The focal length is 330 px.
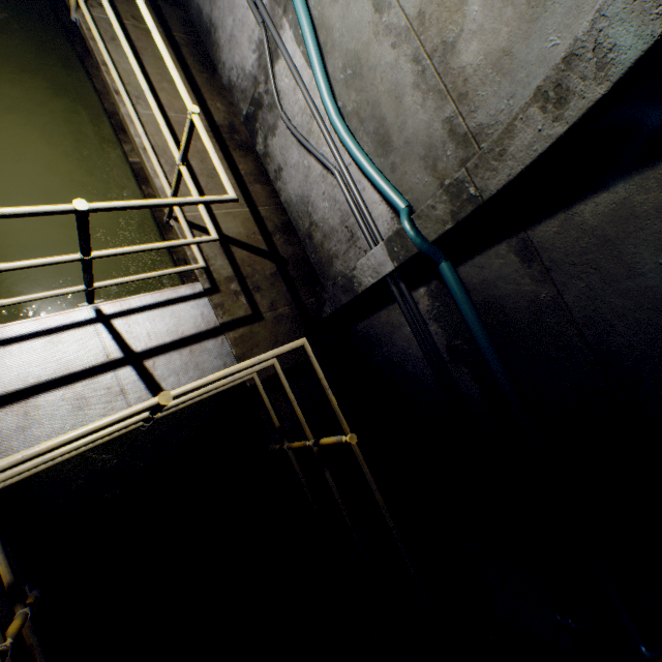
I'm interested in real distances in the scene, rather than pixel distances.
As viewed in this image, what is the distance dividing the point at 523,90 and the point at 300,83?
2226mm

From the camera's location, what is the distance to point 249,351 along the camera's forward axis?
329 cm

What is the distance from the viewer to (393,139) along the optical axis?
276cm

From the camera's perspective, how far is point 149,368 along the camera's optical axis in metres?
2.78

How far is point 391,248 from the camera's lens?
9.41 ft

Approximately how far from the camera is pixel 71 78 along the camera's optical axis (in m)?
4.15

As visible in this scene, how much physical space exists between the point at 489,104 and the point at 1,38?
5700 millimetres

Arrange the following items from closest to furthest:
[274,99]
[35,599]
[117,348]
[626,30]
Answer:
[626,30]
[35,599]
[117,348]
[274,99]

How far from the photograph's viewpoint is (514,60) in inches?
72.2

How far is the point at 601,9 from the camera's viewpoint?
3.94 ft

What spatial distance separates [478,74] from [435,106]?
14.3 inches

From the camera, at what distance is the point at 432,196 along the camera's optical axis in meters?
2.65

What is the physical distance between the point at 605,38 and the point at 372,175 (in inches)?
69.3

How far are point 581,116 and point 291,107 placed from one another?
2975 millimetres

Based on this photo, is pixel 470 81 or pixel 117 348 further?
pixel 117 348

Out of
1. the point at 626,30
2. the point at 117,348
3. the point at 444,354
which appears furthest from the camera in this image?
the point at 444,354

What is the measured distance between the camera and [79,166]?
3.97 meters

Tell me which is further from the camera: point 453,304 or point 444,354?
point 444,354

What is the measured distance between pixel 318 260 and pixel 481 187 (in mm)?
2204

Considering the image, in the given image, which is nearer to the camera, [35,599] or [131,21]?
[35,599]

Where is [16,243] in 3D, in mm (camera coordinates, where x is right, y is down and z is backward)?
(-3219, -893, -3383)

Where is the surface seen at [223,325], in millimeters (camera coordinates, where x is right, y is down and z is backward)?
(-1045, -56, -3230)

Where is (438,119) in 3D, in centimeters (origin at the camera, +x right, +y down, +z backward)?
(78, -154, -240)
